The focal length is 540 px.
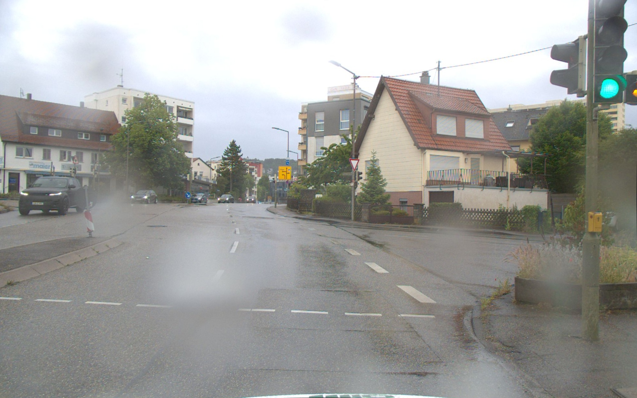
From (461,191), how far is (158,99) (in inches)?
2091

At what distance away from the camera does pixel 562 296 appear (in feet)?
22.5

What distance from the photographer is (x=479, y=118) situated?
35711 millimetres

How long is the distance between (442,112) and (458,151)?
2.62m

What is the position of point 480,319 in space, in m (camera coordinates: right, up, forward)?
(1.92, -1.44, 6.54)

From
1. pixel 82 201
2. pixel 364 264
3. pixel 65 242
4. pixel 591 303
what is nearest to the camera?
pixel 591 303

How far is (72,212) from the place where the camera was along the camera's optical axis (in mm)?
14105

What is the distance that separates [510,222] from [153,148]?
55544 mm

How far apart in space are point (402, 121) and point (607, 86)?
97.1 feet

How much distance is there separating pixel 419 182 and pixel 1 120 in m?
60.1

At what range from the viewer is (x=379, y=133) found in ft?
121

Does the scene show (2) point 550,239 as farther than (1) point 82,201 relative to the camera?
No

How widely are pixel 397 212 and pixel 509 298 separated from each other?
78.8 ft

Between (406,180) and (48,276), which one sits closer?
(48,276)

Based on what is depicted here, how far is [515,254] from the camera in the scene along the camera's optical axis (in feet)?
26.1

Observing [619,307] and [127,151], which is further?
[127,151]

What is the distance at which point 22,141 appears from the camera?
225 feet

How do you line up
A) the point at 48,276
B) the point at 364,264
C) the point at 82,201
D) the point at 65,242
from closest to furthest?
the point at 48,276 → the point at 364,264 → the point at 65,242 → the point at 82,201

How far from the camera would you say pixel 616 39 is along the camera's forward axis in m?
5.25

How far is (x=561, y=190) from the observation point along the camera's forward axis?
41489mm

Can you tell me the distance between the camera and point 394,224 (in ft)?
93.0

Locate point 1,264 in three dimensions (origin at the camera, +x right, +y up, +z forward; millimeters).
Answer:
(-5596, -1146, 9305)

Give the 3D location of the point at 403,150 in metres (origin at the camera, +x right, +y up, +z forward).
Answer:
(5.15, 2.77, 34.41)
